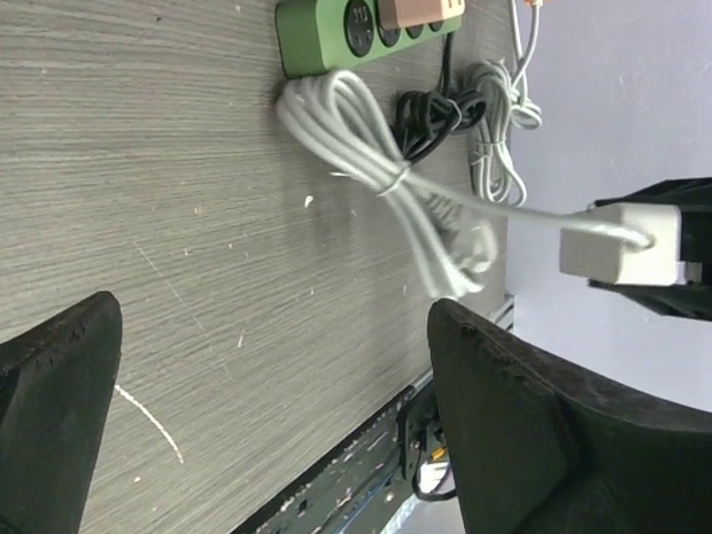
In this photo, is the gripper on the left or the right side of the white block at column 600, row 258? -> left
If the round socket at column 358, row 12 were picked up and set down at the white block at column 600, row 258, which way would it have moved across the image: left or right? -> right
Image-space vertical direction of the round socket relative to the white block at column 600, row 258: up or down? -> up
